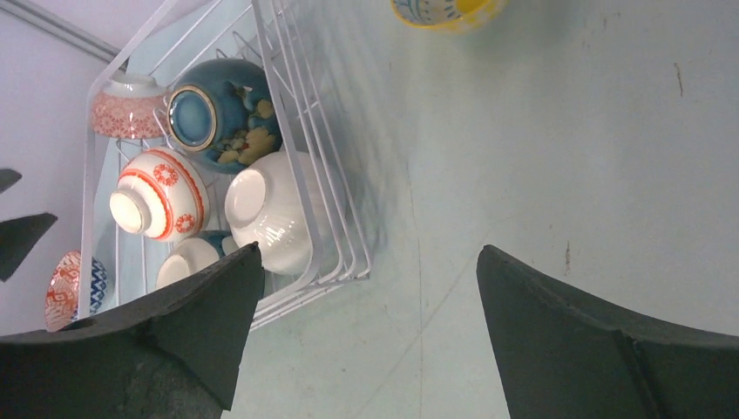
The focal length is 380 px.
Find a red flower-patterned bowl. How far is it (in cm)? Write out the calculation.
Location: (160, 202)
Edge pixels: (115, 219), (199, 177)
Size in pixels = √((199 - 115)² + (219 - 177)²) = 94 px
Real size ≈ 9.7 cm
Depth = focal length · real size / size in pixels = 380 · 9.7 / 94 = 39.2 cm
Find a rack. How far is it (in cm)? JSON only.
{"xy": [294, 83], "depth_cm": 44.5}
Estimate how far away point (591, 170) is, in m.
0.266
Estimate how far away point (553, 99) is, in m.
0.291
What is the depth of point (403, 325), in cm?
31.5
